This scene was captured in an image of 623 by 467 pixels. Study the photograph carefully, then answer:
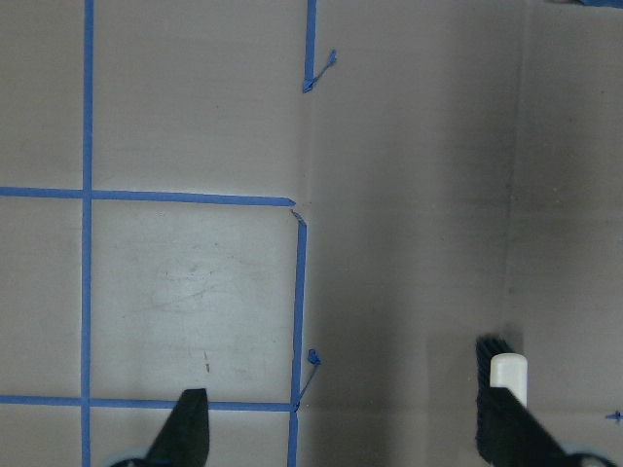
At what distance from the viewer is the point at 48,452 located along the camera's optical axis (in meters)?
0.520

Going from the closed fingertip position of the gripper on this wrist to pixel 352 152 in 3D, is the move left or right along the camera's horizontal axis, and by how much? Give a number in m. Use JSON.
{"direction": "right", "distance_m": 0.031}

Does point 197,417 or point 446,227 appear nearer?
point 197,417

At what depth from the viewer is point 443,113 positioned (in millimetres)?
507

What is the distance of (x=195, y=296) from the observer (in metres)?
0.513

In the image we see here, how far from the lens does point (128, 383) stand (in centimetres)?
51.8

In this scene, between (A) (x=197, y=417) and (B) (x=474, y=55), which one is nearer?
(A) (x=197, y=417)

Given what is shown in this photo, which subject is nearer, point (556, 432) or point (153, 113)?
point (153, 113)

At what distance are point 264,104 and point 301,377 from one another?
314 mm

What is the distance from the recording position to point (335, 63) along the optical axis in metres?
0.498

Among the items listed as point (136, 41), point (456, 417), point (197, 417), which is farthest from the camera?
point (456, 417)

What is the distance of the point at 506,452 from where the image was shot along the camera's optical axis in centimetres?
12.8

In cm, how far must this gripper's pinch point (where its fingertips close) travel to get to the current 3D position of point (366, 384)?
38.9

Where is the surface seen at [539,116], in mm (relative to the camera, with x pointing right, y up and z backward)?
(255, 135, -510)

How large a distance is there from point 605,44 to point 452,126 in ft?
0.650

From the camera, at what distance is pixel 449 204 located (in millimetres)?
515

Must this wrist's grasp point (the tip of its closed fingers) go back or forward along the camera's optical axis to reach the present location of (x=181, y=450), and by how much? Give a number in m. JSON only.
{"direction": "back", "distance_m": 0.044}

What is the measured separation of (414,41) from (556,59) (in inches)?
6.41

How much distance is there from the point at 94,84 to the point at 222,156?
0.516 feet

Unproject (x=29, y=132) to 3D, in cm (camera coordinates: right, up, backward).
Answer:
(-31.1, 11.2, -49.2)

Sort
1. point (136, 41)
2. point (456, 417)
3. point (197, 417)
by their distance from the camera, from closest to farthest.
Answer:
point (197, 417)
point (136, 41)
point (456, 417)

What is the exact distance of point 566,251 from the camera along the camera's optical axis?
0.523 metres

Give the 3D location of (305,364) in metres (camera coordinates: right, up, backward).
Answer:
(-0.010, -0.150, -0.523)

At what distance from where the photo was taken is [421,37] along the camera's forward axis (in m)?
0.499

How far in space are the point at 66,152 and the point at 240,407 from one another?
34.7cm

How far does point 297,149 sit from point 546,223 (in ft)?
0.980

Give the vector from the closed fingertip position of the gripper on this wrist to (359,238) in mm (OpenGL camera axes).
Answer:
(40, 54, -354)
